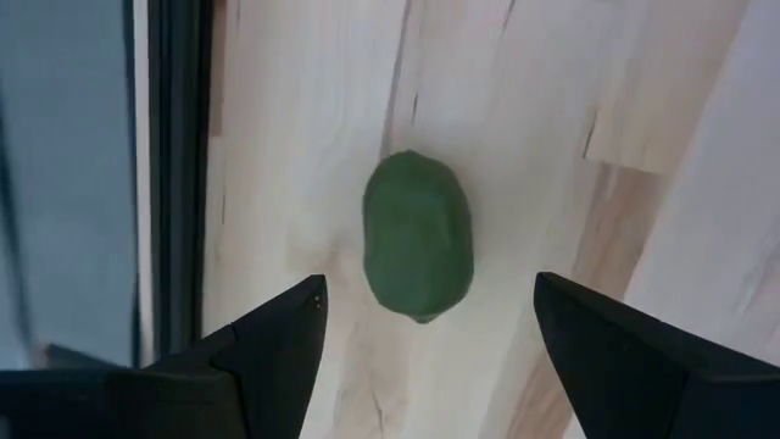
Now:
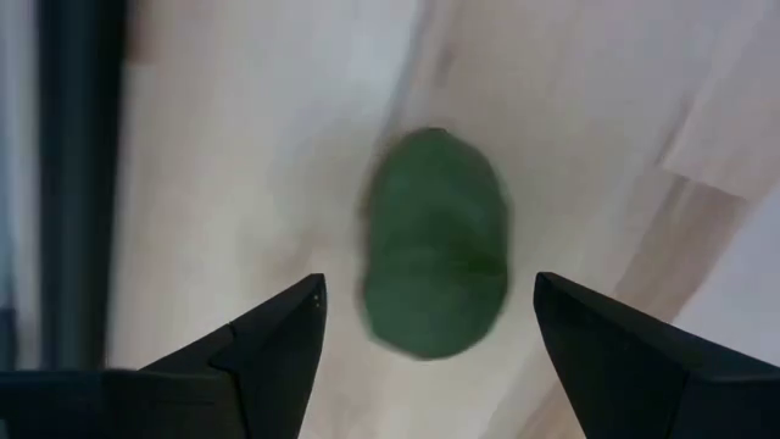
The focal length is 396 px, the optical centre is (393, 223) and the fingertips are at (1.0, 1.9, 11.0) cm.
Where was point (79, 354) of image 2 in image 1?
[183, 346]
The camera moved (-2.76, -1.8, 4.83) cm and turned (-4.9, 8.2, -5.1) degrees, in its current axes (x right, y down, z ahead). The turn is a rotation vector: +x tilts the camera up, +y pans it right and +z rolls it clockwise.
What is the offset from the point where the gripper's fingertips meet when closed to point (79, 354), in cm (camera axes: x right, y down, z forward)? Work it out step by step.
Same point in image 1: (183, 346)
Lens distortion: small
With the camera's turn undone = (183, 346) rotated by (4.9, -8.2, 5.1) degrees = (100, 297)
Disparity in y = 297 - 354 = -57 px
Pixels from centre = 297 - 223 = 74 px
Depth = (focal length · move down - pixels from centre · move ahead) / disparity = (396 · (-1.8) - 74 · 4.83) / (-57) = (-712.8 - 357.42) / (-57) = -1070.22 / (-57) = 18.8 cm
Right of the camera ≈ -15.1 cm
Down from the camera ≈ 6.3 cm
Offset = (right, down, depth) - fingertips = (-15.1, 6.3, 18.8) - (1.0, 1.9, 11.0) = (-16.1, 4.4, 7.8) cm
Would closing now pinch that exact spot? no
